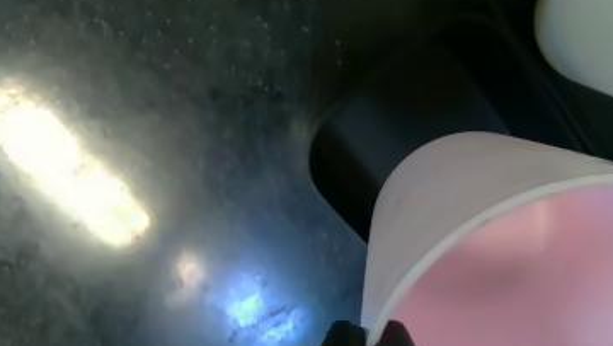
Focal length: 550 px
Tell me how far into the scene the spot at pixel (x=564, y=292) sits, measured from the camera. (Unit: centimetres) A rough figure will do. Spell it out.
thirteen centimetres

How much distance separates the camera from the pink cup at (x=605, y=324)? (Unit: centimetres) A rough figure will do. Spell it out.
twelve centimetres

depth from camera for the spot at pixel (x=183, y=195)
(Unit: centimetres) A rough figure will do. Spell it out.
twenty-three centimetres

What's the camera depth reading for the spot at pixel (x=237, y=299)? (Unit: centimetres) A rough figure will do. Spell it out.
twenty-four centimetres

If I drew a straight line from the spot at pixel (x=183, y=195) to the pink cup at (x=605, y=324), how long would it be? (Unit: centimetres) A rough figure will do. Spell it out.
seventeen centimetres

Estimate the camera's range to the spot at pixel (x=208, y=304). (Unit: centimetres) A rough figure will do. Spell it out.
twenty-four centimetres

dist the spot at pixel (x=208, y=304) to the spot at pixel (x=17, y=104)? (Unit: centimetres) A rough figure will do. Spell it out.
eleven centimetres

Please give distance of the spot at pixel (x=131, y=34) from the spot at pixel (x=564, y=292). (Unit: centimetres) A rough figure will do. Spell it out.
eighteen centimetres

